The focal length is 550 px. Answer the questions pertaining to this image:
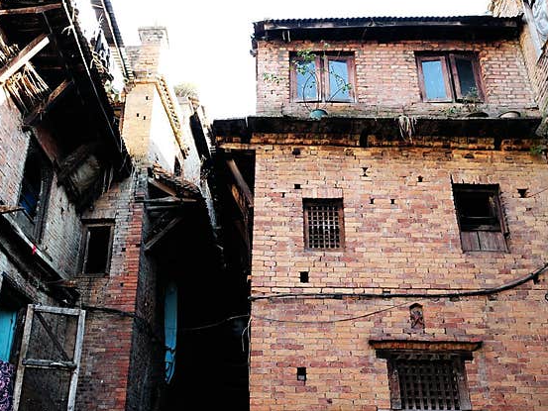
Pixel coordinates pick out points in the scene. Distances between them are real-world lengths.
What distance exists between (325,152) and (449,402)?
461 centimetres

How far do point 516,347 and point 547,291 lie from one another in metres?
1.11

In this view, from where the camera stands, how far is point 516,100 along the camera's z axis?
1069 cm

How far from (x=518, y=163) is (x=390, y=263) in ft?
10.4

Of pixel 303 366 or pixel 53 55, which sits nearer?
pixel 303 366

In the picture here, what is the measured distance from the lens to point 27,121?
981 cm

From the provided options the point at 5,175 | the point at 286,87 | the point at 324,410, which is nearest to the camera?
the point at 324,410

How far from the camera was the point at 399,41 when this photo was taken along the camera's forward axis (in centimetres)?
1138

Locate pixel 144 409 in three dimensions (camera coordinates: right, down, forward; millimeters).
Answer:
(-2712, 4261, 11168)

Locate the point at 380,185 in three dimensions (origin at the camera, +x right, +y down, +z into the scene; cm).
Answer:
(181, -33, 959)

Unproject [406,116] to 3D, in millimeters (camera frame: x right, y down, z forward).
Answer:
(2328, -1553, 9943)

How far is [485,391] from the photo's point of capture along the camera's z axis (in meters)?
7.78

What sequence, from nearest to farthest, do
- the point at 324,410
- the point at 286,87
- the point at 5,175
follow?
the point at 324,410 < the point at 5,175 < the point at 286,87

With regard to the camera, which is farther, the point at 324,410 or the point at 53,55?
the point at 53,55

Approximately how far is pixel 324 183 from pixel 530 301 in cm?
374

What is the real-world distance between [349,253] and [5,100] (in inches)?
247

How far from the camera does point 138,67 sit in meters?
15.6

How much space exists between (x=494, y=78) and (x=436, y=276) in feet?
15.1

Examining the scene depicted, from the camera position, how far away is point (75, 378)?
28.8ft

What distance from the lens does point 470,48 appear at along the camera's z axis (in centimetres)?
1140

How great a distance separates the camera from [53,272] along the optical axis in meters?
10.3

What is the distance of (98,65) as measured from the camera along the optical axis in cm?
1087
